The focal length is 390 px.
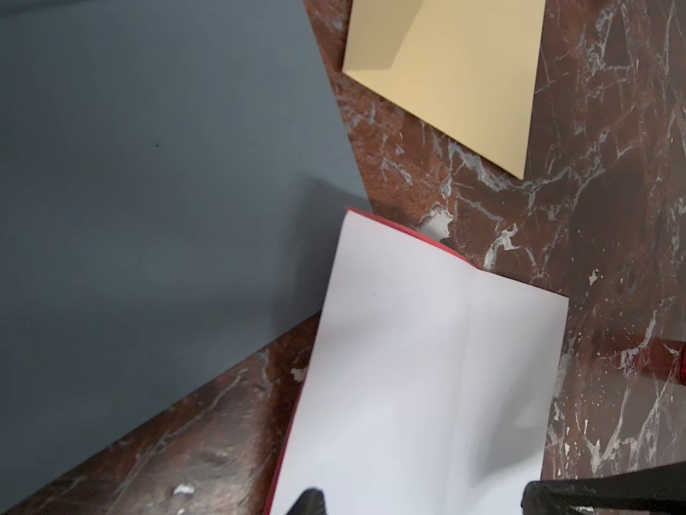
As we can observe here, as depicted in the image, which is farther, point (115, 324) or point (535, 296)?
point (535, 296)

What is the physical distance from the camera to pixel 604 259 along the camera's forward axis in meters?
0.25

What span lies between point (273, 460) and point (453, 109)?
14.4 cm

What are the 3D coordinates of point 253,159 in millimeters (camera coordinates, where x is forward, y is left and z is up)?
(125, 24, 26)

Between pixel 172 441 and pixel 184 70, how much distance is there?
0.302ft

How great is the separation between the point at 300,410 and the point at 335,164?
0.248ft

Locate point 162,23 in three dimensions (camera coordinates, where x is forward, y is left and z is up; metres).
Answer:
(0.113, 0.043, 0.054)

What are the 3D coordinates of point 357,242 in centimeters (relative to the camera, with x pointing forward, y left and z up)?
(13.2, -0.6, 0.4)

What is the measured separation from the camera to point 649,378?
1.027 ft

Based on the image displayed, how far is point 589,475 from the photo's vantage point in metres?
0.25

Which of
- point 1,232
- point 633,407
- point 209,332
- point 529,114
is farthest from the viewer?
point 633,407

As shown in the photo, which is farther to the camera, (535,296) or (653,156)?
(653,156)

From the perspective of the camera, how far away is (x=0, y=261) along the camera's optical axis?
0.10 m

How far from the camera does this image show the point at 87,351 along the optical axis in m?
0.11

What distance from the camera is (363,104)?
146mm

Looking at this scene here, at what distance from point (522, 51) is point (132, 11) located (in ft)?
0.55

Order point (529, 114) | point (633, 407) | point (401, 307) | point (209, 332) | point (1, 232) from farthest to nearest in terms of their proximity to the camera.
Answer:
1. point (633, 407)
2. point (529, 114)
3. point (401, 307)
4. point (209, 332)
5. point (1, 232)

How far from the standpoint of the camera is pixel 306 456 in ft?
0.42

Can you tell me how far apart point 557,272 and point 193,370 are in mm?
200

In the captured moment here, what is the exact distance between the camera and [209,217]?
11.9 centimetres

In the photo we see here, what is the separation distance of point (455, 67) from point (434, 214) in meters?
0.06

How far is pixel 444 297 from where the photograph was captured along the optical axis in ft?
0.52

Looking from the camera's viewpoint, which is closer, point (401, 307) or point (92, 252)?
point (92, 252)
